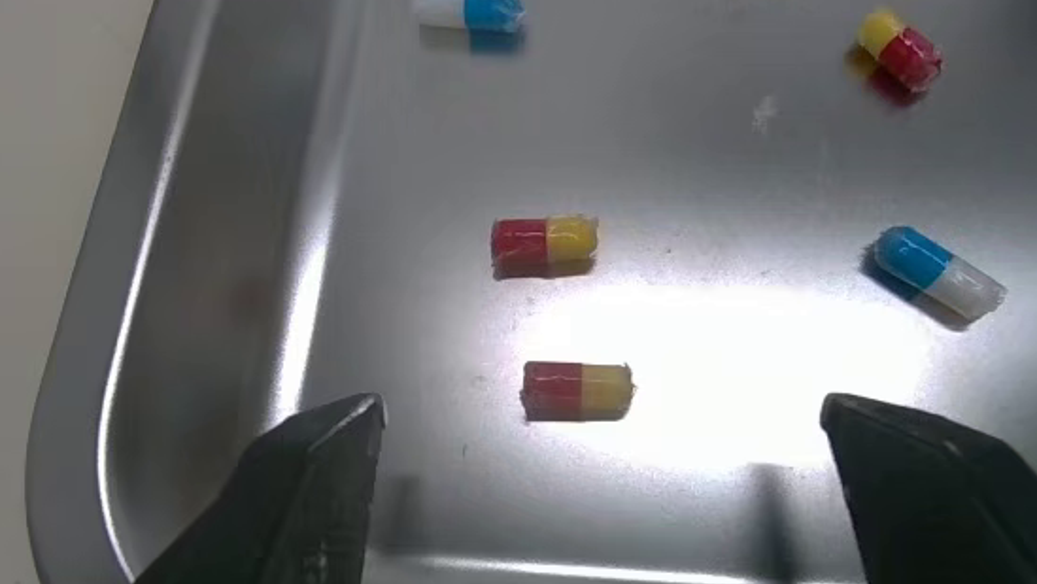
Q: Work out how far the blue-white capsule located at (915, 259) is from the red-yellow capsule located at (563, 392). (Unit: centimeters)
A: 6.3 centimeters
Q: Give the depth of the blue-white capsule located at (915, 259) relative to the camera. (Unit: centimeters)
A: 12.5 centimeters
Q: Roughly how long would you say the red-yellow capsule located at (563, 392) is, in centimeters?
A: 1.8 centimeters
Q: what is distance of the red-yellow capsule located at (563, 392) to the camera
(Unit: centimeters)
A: 12.6 centimeters
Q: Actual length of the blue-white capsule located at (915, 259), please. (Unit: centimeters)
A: 2.2 centimeters
